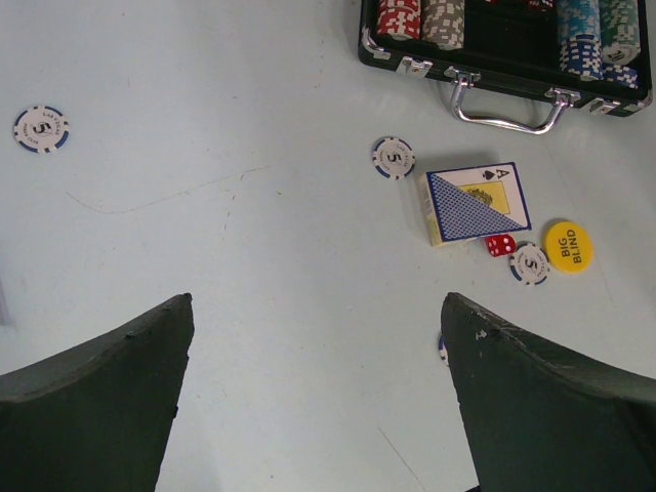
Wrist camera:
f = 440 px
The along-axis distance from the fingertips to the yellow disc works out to one hundred eighty-nine millimetres.
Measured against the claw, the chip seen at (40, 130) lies left.
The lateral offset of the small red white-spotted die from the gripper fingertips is one hundred sixty-eight millimetres to the right.
